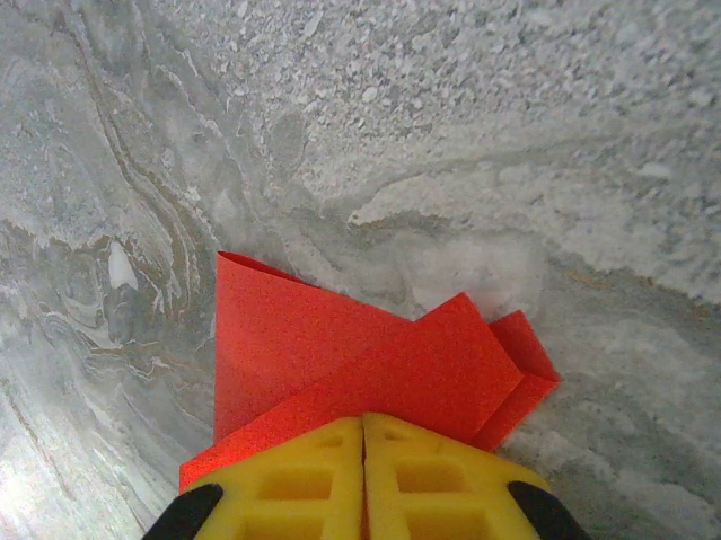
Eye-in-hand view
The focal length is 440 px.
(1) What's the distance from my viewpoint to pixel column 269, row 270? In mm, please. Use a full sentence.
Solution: In camera coordinates, pixel column 269, row 270 has a depth of 105 millimetres.
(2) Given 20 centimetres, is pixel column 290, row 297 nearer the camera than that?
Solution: Yes
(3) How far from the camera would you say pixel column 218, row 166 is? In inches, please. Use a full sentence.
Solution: The range from the camera to pixel column 218, row 166 is 4.5 inches.
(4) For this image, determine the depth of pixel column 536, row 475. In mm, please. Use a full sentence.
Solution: Pixel column 536, row 475 appears at a camera distance of 66 millimetres.
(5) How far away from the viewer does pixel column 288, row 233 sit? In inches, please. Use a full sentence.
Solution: The camera sees pixel column 288, row 233 at a depth of 4.0 inches.
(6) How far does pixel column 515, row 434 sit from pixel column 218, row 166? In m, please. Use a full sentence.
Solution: The estimated distance from pixel column 515, row 434 to pixel column 218, row 166 is 0.092 metres.
